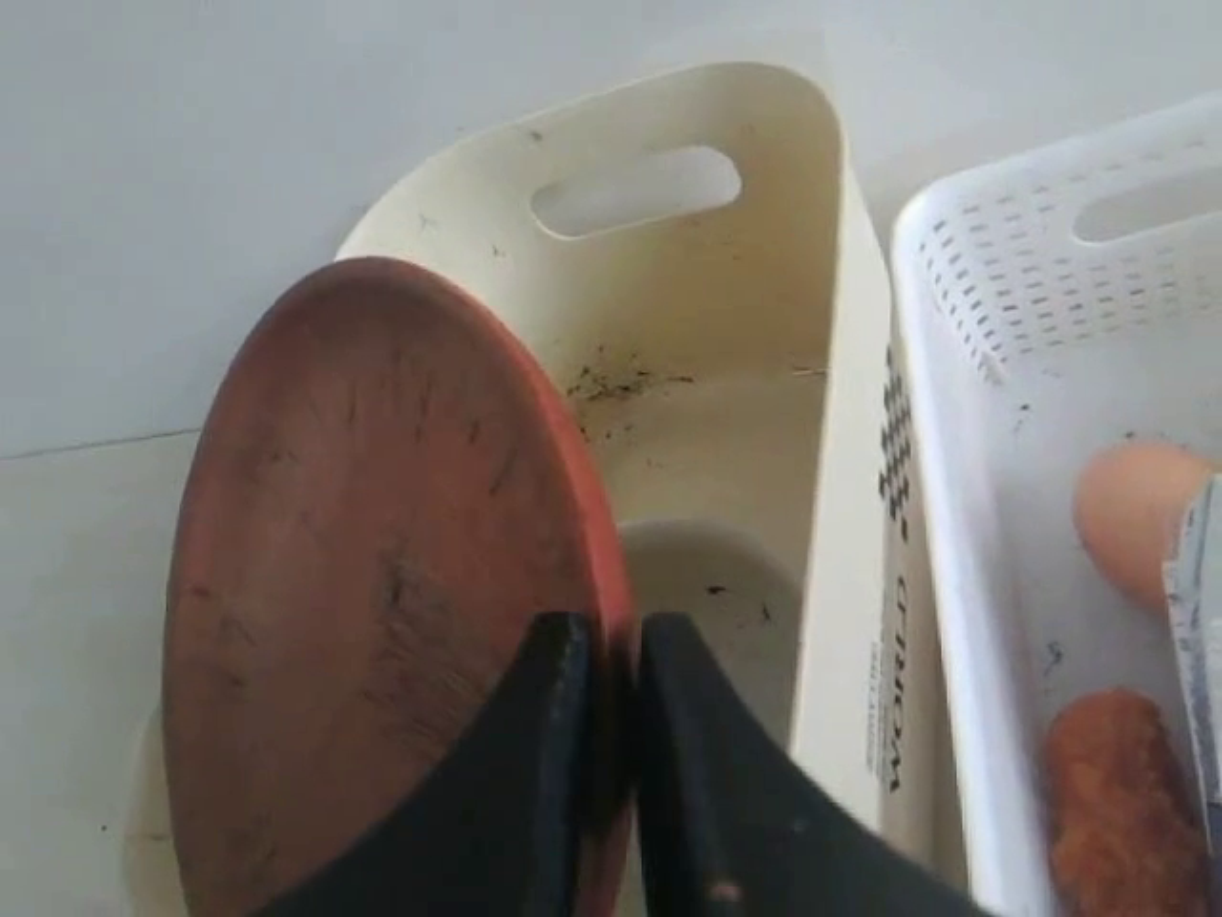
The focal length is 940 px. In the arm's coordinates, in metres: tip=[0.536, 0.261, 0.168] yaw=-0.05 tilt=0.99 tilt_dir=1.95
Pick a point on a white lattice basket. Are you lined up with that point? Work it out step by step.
White lattice basket: at (993, 575)
Going straight down, the gripper lands at: (619, 685)
Error right in the image: about 0.024 m
Error up in the image: about 0.064 m
Image right, in the arm's axes = (cos(yaw), sin(yaw)) = (cos(-0.05), sin(-0.05)) = (0.999, -0.050)
Image up, in the arm's axes = (-sin(yaw), cos(yaw)) = (0.050, 0.999)
Move = error right * image right + error up * image up = 0.024 * (0.999, -0.050) + 0.064 * (0.050, 0.999) = (0.027, 0.063) m
New position = tip + move = (0.536, 0.261) + (0.027, 0.063) = (0.563, 0.324) m
Length of the move = sqrt(0.027^2 + 0.063^2) = 0.069 m
Lined up (within 0.02 m)? 0.069 >= 0.02, so no
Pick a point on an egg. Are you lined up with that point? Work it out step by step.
Egg: at (1144, 512)
Going straight down, the gripper lands at: (619, 685)
Error right in the image: about 0.064 m
Error up in the image: about 0.073 m
Image right, in the arm's axes = (cos(yaw), sin(yaw)) = (cos(-0.05), sin(-0.05)) = (0.999, -0.050)
Image up, in the arm's axes = (-sin(yaw), cos(yaw)) = (0.050, 0.999)
Move = error right * image right + error up * image up = 0.064 * (0.999, -0.050) + 0.073 * (0.050, 0.999) = (0.068, 0.070) m
New position = tip + move = (0.536, 0.261) + (0.068, 0.070) = (0.604, 0.331) m
Length of the move = sqrt(0.068^2 + 0.070^2) = 0.098 m
Lined up (within 0.02 m)? 0.098 >= 0.02, so no
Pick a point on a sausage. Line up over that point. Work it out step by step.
Sausage: at (1127, 791)
Going straight down, the gripper lands at: (619, 685)
Error right in the image: about 0.045 m
Error up in the image: about 0.006 m (measured in the arm's xy plane; from this camera angle, the point appears below the landing spot)
Image right, in the arm's axes = (cos(yaw), sin(yaw)) = (cos(-0.05), sin(-0.05)) = (0.999, -0.050)
Image up, in the arm's axes = (-sin(yaw), cos(yaw)) = (0.050, 0.999)
Move = error right * image right + error up * image up = 0.045 * (0.999, -0.050) + 0.006 * (0.050, 0.999) = (0.045, 0.004) m
New position = tip + move = (0.536, 0.261) + (0.045, 0.004) = (0.581, 0.265) m
Length of the move = sqrt(0.045^2 + 0.004^2) = 0.045 m
Lined up to begin with (within 0.02 m)? 0.045 >= 0.02, so no
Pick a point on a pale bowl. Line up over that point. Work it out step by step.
Pale bowl: at (697, 575)
Going straight down, the gripper lands at: (619, 685)
Error right in the image: about -0.081 m (measured in the arm's xy plane; from this camera angle, the point appears right of the landing spot)
Error up in the image: about 0.092 m
Image right, in the arm's axes = (cos(yaw), sin(yaw)) = (cos(-0.05), sin(-0.05)) = (0.999, -0.050)
Image up, in the arm's axes = (-sin(yaw), cos(yaw)) = (0.050, 0.999)
Move = error right * image right + error up * image up = -0.081 * (0.999, -0.050) + 0.092 * (0.050, 0.999) = (-0.076, 0.096) m
New position = tip + move = (0.536, 0.261) + (-0.076, 0.096) = (0.460, 0.357) m
Length of the move = sqrt((-0.076)^2 + 0.096^2) = 0.122 m
Lined up to begin with (within 0.02 m)? 0.122 >= 0.02, so no
